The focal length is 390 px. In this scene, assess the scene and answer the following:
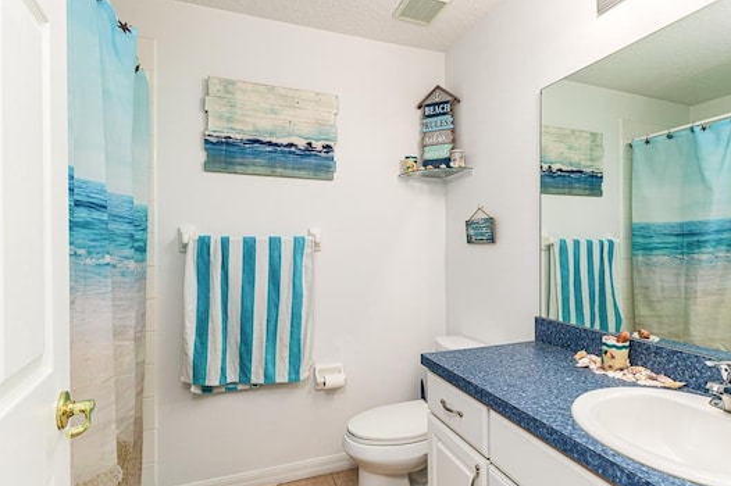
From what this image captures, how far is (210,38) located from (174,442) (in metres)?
1.98

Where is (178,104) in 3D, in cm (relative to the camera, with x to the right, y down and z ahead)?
(-89, -67, 196)

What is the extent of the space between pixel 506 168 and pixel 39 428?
182 cm

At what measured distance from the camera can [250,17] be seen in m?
2.06

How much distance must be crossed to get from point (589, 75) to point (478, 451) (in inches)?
53.8

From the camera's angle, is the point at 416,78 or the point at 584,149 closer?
the point at 584,149

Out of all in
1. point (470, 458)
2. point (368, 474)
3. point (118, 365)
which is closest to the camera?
point (470, 458)

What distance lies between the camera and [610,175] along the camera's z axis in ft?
4.45

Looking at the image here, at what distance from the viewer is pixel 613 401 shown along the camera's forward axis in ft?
3.19

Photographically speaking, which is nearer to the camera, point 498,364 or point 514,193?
point 498,364

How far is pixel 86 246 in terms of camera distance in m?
1.16

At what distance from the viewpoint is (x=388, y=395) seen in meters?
2.26

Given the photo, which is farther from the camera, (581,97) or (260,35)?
(260,35)

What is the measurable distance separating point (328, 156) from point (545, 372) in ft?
4.94

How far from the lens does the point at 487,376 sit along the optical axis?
116 centimetres

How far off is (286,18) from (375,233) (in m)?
1.21

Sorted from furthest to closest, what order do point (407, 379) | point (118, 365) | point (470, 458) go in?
1. point (407, 379)
2. point (118, 365)
3. point (470, 458)

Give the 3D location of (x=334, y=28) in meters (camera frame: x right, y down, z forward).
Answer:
(-0.16, -1.15, 2.14)

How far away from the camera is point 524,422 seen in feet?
2.99

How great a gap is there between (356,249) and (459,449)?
4.05ft

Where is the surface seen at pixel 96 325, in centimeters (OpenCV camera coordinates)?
(-78, 24, 118)

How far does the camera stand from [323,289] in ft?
7.07

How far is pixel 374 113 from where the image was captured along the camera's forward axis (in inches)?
88.9
